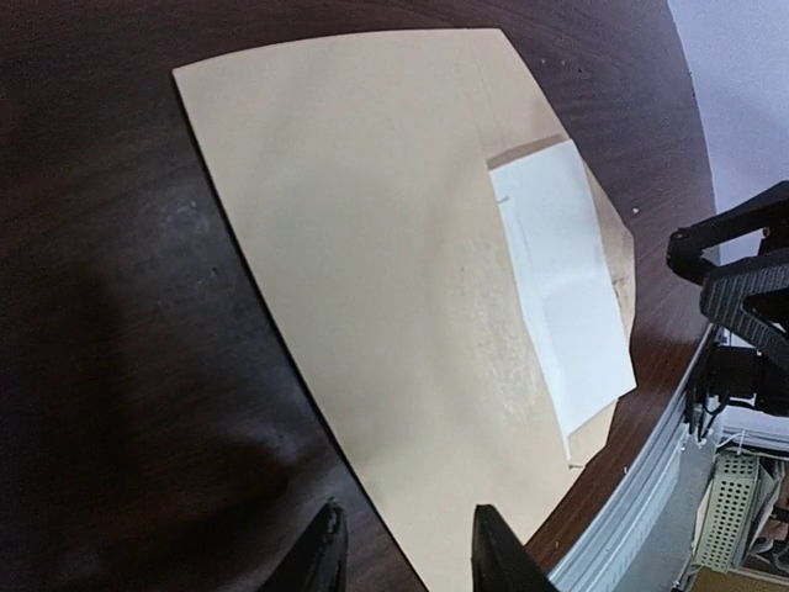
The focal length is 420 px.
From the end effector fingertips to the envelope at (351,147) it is 10 cm.
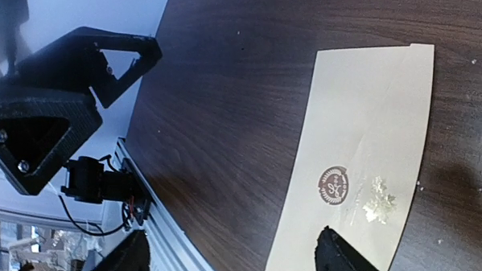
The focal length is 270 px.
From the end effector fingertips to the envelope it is 14 cm.
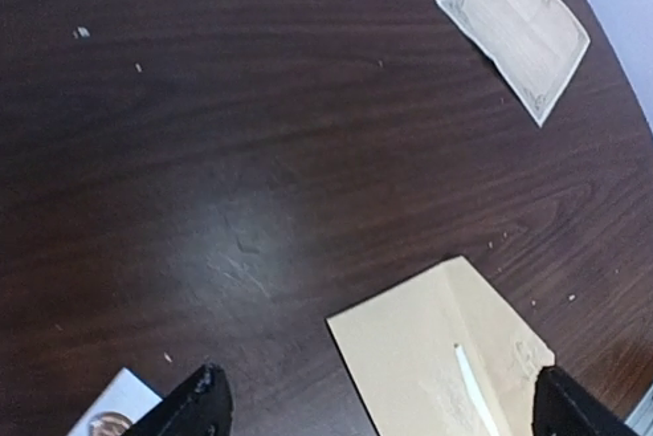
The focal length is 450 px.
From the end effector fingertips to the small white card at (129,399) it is 21 cm.
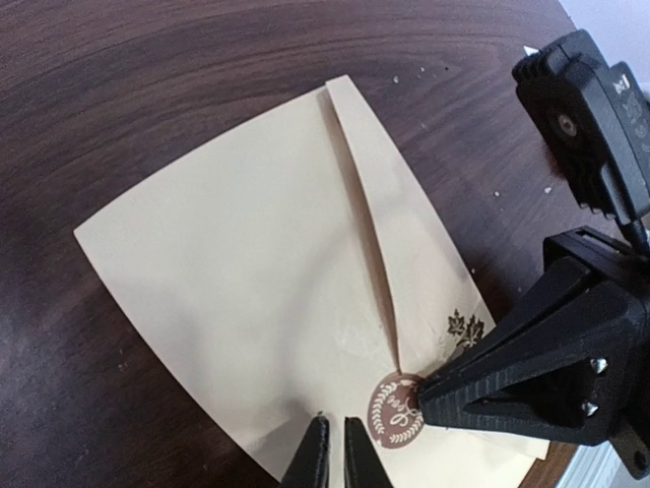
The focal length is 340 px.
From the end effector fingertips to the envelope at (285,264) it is 5 cm.
